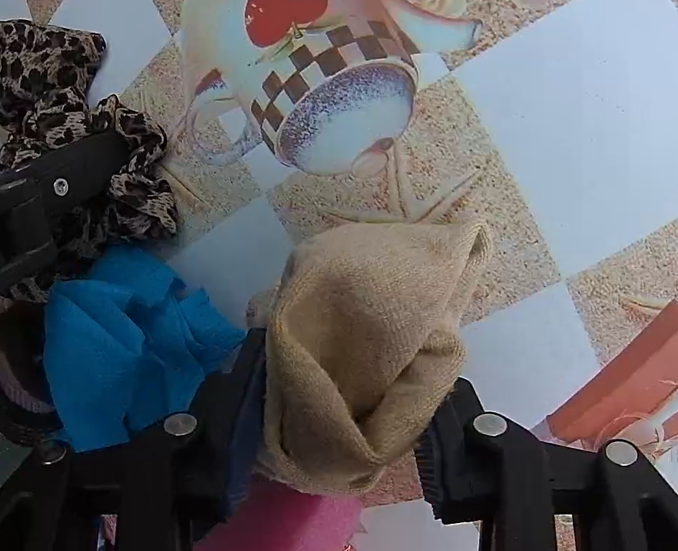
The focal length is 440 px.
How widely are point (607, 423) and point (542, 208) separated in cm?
7.6

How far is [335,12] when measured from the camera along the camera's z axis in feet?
0.346

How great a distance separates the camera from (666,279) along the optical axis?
0.099m

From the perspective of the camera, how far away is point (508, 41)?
9.4cm

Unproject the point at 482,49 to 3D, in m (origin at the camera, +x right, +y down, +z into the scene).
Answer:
(0.037, -0.056, 0.097)

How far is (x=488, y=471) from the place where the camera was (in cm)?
7.4

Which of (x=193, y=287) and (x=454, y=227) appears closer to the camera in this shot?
(x=454, y=227)

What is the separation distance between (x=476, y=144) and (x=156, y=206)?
0.103 m

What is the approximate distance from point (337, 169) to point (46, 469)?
0.342 ft

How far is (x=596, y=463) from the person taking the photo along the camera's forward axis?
0.232 feet

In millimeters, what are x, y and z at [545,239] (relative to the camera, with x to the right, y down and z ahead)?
(55, -8, 108)

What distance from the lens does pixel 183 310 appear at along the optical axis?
134mm

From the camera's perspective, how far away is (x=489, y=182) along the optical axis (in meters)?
0.109

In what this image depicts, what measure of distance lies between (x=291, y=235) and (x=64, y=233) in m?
0.078

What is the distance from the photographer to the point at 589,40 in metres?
0.086

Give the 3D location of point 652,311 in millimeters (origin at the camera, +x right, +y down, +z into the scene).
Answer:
(89, 13, 103)

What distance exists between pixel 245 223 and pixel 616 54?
0.392 ft

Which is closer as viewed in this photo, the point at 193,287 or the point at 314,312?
the point at 314,312

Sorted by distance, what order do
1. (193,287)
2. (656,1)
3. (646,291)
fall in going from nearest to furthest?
(656,1)
(646,291)
(193,287)

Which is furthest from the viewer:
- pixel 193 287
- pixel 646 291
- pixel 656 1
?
pixel 193 287

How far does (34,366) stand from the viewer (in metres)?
0.168

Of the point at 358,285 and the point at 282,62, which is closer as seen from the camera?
the point at 358,285

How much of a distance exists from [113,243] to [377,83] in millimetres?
103
